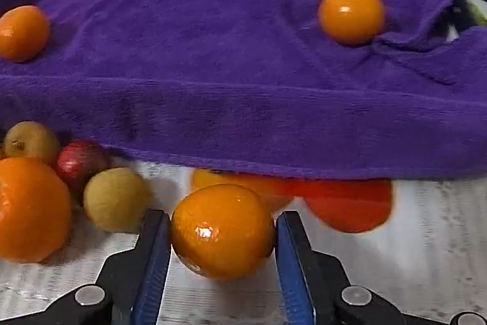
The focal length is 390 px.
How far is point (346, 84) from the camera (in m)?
0.176
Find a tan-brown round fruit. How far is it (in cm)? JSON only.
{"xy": [26, 139], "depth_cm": 15.7}
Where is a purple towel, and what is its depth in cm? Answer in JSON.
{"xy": [189, 50], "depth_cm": 21.7}
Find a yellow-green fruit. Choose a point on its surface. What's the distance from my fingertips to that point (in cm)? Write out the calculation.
Where the fingertips would meet: at (225, 230), depth ≈ 12.9 cm
Yellow-green fruit: at (114, 199), depth ≈ 13.7 cm
Forward = object depth - fingertip depth = 13.7 - 12.9 = 0.8 cm
Right of the fingertips ≈ -4.0 cm
Down from the fingertips ≈ -0.9 cm
Straight-line distance = sqrt(forward^2 + right^2 + down^2) = sqrt(0.8^2 + (-4.0)^2 + (-0.9)^2) = 4.2 cm
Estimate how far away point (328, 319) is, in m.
0.072
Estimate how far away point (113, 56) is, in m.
0.223
